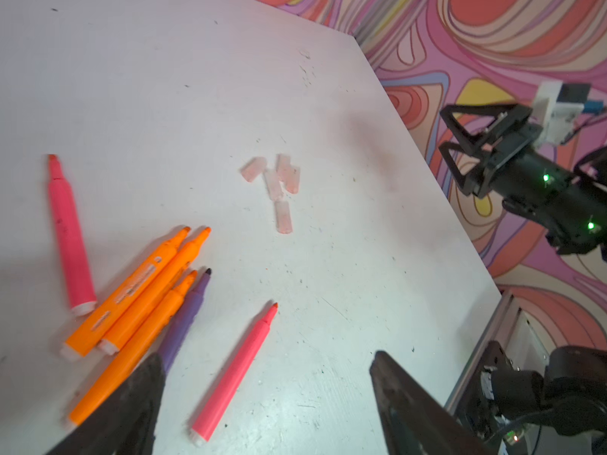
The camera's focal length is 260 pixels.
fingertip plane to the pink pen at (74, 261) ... 9 centimeters
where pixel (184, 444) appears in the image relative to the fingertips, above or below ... Below
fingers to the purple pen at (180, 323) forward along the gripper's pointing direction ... 9 centimeters
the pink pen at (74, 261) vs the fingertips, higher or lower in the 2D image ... Higher
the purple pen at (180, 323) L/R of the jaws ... Left
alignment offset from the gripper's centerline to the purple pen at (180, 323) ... Left by 7 centimeters and down by 7 centimeters
